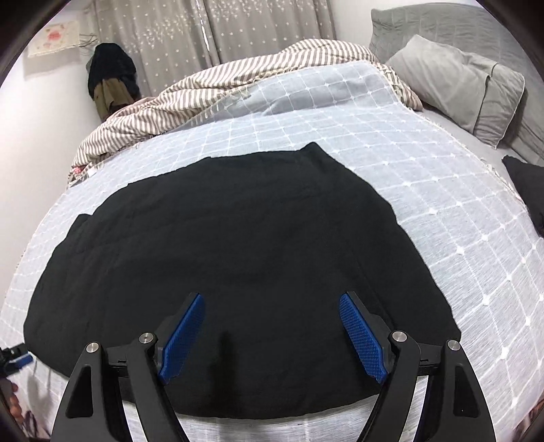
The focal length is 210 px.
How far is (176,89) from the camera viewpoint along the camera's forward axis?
0.63m

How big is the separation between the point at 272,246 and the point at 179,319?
0.12 m

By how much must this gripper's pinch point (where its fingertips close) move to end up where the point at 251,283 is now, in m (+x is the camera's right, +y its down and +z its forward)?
(-0.019, 0.002, 0.043)

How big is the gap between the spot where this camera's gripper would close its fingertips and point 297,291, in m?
0.04

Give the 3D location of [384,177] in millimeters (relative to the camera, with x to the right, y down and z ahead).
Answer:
(174, -93, 285)

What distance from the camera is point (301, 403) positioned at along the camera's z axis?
0.10 m

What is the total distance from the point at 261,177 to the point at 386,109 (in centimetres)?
54.8

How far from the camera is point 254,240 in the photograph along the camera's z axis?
20.1 centimetres

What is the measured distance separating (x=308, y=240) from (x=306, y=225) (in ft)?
0.07

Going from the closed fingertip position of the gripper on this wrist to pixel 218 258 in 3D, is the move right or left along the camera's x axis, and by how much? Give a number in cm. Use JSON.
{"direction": "left", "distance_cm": 5.3}

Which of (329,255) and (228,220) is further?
(228,220)

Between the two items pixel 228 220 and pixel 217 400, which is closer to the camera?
pixel 217 400

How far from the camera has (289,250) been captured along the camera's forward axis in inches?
7.46

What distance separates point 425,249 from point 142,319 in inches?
11.76

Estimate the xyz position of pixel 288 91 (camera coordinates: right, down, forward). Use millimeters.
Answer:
(50, -472, 555)

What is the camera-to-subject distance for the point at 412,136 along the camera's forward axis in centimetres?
37.4

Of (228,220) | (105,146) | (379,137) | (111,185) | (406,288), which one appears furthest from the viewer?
(105,146)

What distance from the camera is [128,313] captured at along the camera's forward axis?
0.516ft

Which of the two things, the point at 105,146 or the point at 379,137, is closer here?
the point at 379,137

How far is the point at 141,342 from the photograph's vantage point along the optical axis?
6.5 cm

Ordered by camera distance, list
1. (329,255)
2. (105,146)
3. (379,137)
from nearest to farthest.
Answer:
(329,255), (379,137), (105,146)

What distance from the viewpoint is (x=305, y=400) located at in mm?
104

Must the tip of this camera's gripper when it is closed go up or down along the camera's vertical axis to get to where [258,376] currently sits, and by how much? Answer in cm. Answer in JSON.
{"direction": "down", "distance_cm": 5.8}

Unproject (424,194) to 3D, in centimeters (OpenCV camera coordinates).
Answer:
(22.3, -6.2, 24.4)

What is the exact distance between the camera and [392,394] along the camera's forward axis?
4.2cm

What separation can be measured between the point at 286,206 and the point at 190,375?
0.608 feet

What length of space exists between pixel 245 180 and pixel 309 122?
355 mm
